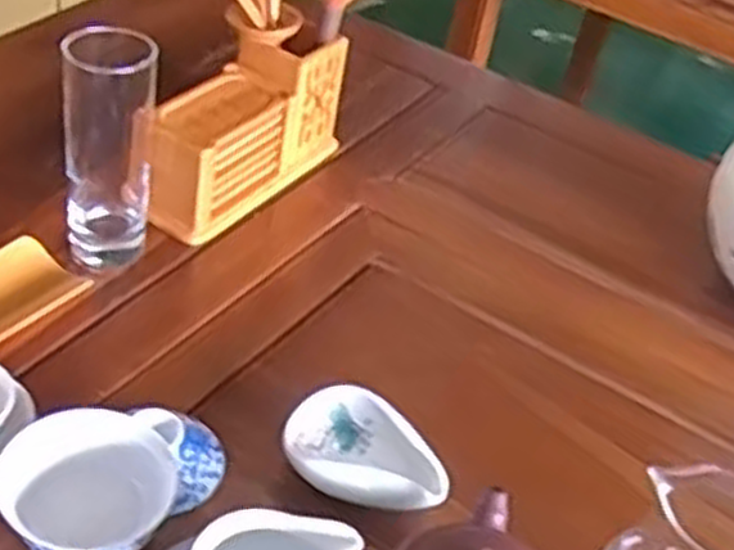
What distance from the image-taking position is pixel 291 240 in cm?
80.2

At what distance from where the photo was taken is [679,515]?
1.688 ft

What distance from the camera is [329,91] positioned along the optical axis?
2.795 feet

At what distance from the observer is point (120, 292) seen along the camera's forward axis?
71.7 centimetres

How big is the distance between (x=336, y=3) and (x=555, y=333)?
1.003 feet

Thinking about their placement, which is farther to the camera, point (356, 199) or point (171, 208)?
point (356, 199)

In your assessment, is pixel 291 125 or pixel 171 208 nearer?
pixel 171 208

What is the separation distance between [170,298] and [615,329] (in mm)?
338

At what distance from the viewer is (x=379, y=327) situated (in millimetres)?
730

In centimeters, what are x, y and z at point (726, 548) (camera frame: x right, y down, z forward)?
(17.0, 13.1, 50.4)

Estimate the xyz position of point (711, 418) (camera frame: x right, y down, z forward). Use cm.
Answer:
(24.0, 10.2, 74.9)

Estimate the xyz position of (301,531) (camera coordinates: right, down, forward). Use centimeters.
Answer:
(-3.2, 12.4, 48.7)

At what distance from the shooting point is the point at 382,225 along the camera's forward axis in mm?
834

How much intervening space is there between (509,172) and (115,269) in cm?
38.0

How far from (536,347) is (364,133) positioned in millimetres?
274

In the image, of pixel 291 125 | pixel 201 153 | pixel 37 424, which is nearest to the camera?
pixel 37 424

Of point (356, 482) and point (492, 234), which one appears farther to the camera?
point (492, 234)

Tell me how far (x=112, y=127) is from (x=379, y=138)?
283 mm

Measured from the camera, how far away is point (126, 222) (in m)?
0.732

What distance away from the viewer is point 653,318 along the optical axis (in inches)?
32.24

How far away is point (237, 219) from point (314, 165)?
10.7 cm

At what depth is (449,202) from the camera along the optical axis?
882 mm

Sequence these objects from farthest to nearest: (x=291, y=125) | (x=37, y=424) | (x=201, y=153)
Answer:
(x=291, y=125)
(x=201, y=153)
(x=37, y=424)
